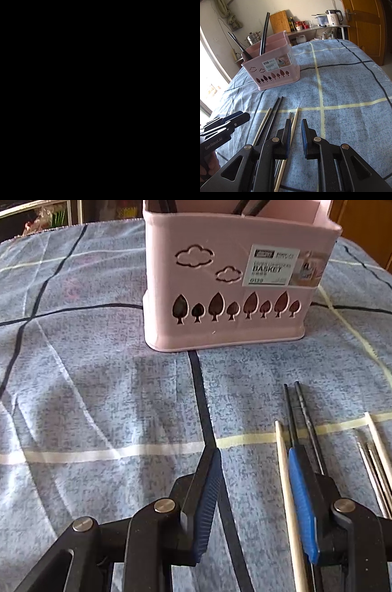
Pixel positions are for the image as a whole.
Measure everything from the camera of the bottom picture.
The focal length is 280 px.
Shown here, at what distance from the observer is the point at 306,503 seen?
0.079 metres

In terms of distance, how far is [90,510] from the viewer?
0.454 feet

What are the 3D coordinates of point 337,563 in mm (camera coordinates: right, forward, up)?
(36, 59, -47)

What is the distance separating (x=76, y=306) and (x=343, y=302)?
0.304 metres

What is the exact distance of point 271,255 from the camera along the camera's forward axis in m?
0.172

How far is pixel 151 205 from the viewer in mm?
157

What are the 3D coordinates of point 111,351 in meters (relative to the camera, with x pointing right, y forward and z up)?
(-0.069, 0.214, 0.034)

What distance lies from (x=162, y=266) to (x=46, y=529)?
6.94 inches

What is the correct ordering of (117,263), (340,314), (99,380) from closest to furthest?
(99,380), (340,314), (117,263)

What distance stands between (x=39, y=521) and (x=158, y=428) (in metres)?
0.098

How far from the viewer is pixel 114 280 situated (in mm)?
282

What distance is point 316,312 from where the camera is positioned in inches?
10.51

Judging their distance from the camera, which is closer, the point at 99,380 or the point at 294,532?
the point at 294,532

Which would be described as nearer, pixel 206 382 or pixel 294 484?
pixel 294 484

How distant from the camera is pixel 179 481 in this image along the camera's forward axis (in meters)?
0.101

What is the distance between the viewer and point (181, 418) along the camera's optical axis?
179 millimetres

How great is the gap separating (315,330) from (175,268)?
0.503ft

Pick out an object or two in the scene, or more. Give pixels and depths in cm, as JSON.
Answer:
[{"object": "pink utensil basket", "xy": [224, 282], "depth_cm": 18.6}]
